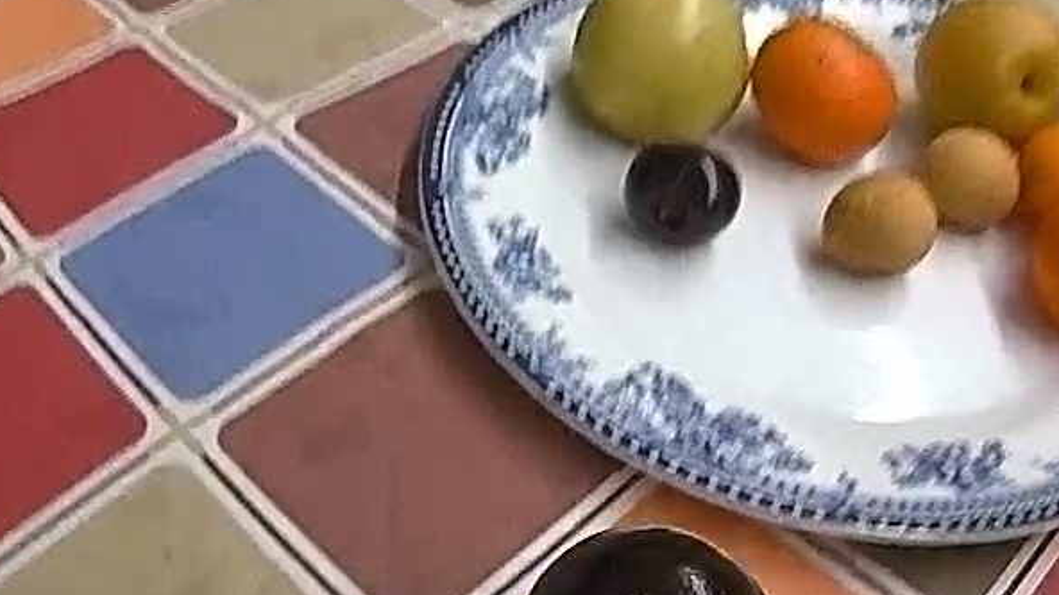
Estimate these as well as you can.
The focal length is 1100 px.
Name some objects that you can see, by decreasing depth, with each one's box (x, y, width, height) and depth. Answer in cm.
small brown longan: [919, 125, 102, 107], 27.9 cm
small brown longan: [821, 172, 118, 105], 26.1 cm

